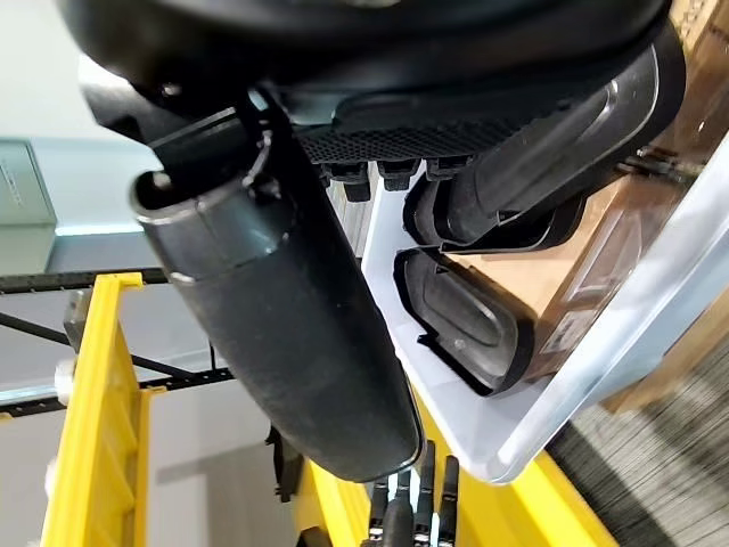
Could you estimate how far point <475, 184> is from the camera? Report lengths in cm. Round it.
roughly 45 centimetres
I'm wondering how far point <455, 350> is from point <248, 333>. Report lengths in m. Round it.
roughly 0.48 metres
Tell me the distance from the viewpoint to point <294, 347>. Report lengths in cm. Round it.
roughly 7 centimetres
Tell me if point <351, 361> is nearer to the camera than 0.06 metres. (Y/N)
N
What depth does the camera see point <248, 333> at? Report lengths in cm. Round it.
roughly 7 centimetres
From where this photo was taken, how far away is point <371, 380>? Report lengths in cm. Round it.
roughly 8 centimetres
